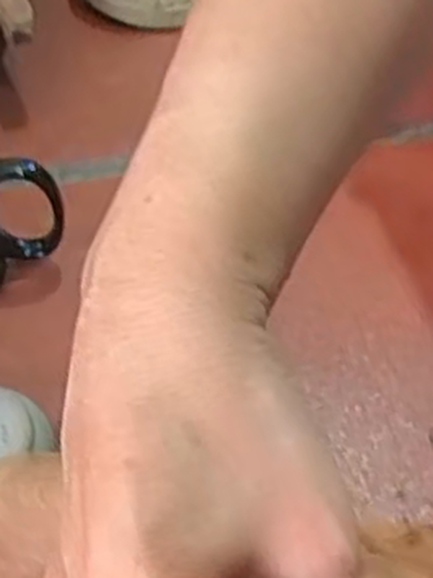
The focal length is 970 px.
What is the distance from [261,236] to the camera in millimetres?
221

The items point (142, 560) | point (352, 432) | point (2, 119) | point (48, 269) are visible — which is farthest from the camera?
point (2, 119)

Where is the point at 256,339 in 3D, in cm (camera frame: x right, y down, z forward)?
(0.9, 1.1, 21.3)

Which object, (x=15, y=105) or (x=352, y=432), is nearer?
(x=352, y=432)

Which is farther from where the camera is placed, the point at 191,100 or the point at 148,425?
the point at 191,100

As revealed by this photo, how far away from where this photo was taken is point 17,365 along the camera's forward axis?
0.56 m

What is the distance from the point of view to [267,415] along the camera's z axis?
0.20m

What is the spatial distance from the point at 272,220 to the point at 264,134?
0.75 inches

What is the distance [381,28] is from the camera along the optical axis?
0.24 meters

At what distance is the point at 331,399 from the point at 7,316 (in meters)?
0.20

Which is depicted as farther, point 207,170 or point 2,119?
point 2,119

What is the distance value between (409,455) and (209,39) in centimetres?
35.3

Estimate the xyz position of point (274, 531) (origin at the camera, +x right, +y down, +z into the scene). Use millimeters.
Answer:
(12, 49, 194)

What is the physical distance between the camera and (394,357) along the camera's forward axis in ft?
1.90

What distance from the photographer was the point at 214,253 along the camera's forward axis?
0.690 ft

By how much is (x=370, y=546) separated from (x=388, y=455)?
0.856 feet

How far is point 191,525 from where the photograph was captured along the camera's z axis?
191mm

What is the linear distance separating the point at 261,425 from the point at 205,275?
34 mm

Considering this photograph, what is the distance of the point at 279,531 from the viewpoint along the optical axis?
19.5 centimetres

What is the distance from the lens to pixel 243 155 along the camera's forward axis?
218 mm

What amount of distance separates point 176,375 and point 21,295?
0.41 metres

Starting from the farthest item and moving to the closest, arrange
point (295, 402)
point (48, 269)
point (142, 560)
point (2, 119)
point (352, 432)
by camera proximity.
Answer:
point (2, 119) > point (48, 269) > point (352, 432) > point (295, 402) > point (142, 560)

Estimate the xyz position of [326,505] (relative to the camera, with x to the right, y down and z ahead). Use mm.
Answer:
(23, 45, 200)
